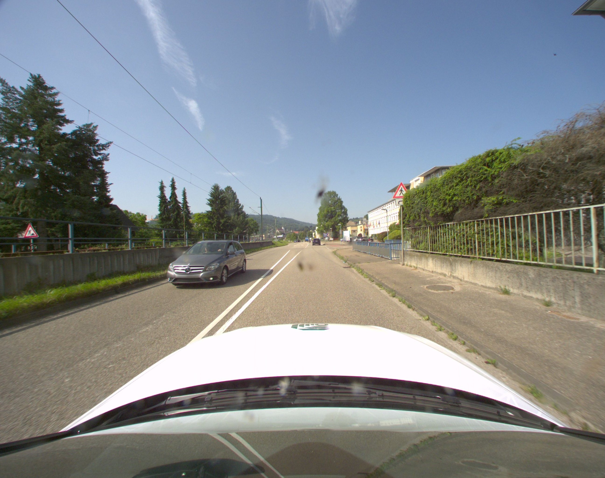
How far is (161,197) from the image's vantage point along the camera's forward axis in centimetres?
4675

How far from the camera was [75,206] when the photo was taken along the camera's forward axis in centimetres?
2145

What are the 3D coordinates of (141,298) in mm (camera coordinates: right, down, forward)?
(-4596, 1663, 6284)

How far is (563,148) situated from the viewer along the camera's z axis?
4.00 metres

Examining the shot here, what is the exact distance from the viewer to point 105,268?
817 centimetres

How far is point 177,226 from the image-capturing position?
1852 inches

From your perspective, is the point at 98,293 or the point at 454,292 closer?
the point at 454,292

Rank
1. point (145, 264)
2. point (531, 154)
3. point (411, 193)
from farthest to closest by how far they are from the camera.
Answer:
point (145, 264) > point (411, 193) > point (531, 154)

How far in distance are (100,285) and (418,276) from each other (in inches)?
386

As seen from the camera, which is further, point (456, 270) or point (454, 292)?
point (456, 270)

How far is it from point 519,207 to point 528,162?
3.02ft

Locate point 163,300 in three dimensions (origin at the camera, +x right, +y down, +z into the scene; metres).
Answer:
(-3.80, 1.65, 6.02)

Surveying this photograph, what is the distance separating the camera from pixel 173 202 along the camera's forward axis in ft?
155

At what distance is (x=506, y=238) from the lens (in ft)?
17.4

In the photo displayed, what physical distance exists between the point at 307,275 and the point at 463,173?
6.43 metres

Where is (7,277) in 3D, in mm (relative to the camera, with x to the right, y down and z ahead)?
(-7166, 937, 5414)

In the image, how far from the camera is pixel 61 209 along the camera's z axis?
71.1 feet

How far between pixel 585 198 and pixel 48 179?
123 ft

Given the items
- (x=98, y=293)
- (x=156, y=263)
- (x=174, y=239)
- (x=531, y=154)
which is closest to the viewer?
(x=531, y=154)

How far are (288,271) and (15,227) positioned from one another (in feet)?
83.4

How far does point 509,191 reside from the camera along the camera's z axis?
5.16 m

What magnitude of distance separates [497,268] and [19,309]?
10239 millimetres

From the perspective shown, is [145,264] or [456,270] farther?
[145,264]
